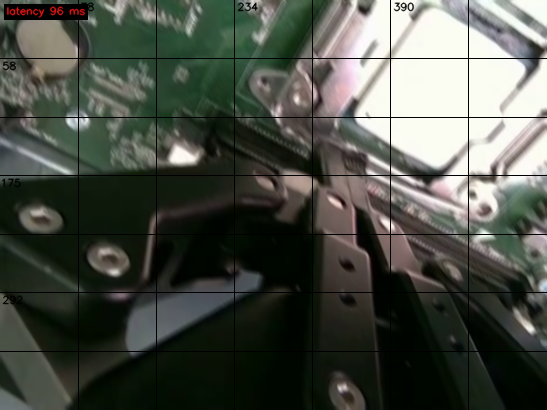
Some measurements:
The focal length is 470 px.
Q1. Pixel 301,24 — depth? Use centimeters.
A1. 14.3 cm

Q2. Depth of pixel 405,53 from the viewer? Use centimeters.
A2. 13.7 cm

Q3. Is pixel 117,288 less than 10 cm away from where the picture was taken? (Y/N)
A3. Y

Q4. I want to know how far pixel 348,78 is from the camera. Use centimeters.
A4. 14.3 cm

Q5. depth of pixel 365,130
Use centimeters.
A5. 15.6 cm

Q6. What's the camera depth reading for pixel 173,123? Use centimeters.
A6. 16.6 cm

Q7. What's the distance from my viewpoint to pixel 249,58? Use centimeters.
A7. 15.1 cm

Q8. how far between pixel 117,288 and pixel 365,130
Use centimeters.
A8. 10.9 cm

